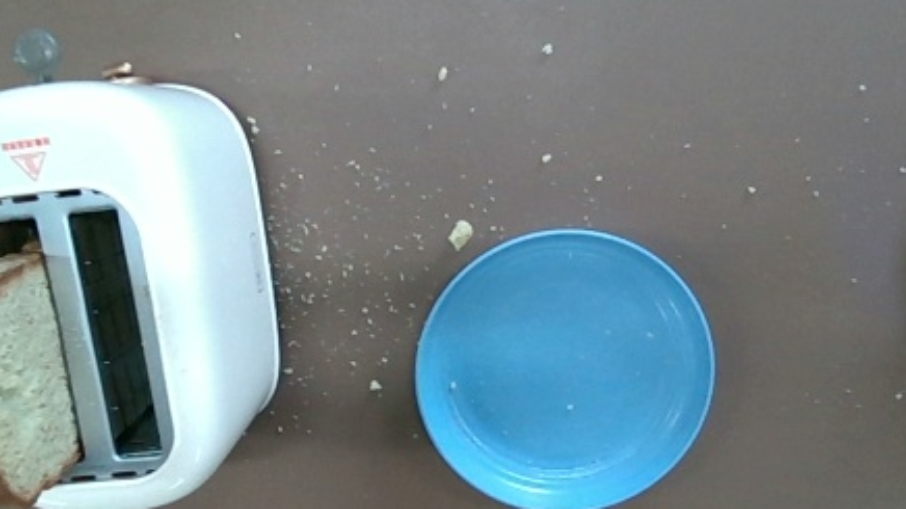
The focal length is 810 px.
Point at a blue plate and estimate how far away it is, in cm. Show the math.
Location: (564, 370)
Endpoints: (416, 371), (713, 371)
Size in pixels = 713 - 416 = 297 px
True size: about 19.8 cm
Distance from the camera = focal length * true size / size in pixels = 810 * 19.8 / 297 = 54.0 cm
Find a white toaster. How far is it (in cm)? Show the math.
Location: (131, 179)
Endpoints: (72, 82), (149, 507)
Size in pixels = sqrt((149 - 72)^2 + (507 - 82)^2) = 432 px
True size: about 21.6 cm
Distance from the camera = focal length * true size / size in pixels = 810 * 21.6 / 432 = 40.5 cm
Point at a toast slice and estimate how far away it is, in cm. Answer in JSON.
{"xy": [1, 402], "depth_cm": 35.2}
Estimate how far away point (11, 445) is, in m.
0.356
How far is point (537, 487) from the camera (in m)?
0.565
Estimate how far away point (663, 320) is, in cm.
53.9
